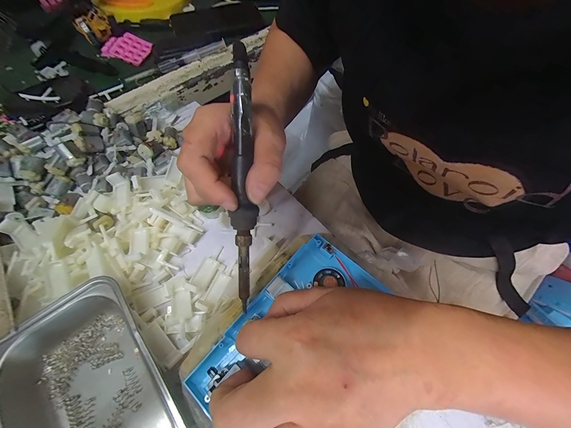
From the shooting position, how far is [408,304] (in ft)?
0.517

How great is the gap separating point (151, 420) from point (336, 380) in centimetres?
18.0

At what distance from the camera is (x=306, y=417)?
4.90 inches

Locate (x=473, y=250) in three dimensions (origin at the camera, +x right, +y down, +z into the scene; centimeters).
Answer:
(23.4, 4.5, 31.4)

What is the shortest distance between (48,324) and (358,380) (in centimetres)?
25.6

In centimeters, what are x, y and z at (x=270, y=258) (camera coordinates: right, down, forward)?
(-1.7, 4.9, 27.5)

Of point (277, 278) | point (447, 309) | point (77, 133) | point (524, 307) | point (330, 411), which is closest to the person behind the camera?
point (330, 411)

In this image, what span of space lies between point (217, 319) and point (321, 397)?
12.0cm

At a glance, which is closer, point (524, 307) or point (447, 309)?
point (447, 309)

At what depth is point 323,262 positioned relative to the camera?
23.8 centimetres

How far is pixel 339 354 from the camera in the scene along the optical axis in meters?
0.134

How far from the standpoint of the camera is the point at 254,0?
502 millimetres

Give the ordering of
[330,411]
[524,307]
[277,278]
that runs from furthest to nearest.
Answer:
[524,307] > [277,278] > [330,411]

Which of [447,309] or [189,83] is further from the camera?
[189,83]

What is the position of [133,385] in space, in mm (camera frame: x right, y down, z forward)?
(-132, 149, 216)

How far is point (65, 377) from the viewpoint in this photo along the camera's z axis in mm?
218

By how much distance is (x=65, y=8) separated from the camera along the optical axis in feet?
1.605

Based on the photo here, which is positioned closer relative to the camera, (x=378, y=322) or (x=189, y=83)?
(x=378, y=322)

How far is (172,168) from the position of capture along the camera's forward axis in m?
0.311

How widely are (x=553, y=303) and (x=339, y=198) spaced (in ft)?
2.144

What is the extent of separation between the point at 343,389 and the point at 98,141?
0.378 metres

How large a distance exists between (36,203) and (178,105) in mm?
223

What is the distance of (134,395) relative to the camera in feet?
0.697
